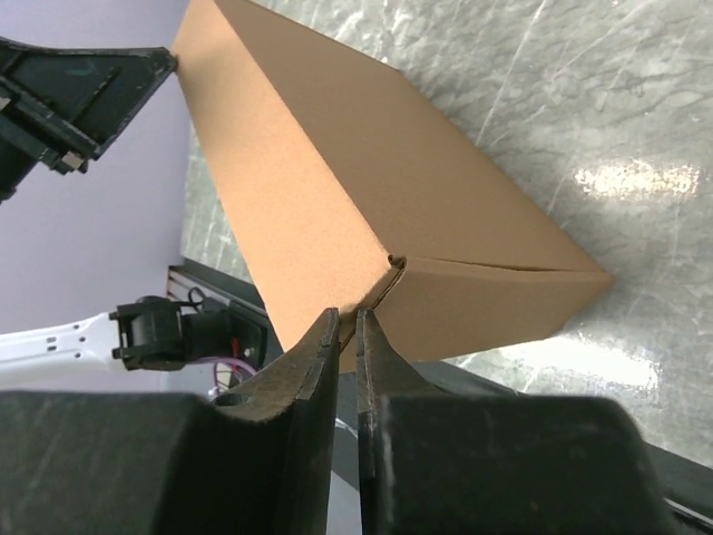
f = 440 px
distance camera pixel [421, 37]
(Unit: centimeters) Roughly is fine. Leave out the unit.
37
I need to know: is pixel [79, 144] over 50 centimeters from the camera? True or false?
False
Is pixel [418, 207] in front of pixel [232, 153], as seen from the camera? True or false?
True
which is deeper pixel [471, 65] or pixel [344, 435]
pixel [344, 435]
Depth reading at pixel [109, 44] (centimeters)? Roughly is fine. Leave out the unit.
72
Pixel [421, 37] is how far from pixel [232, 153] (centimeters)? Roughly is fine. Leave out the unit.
24
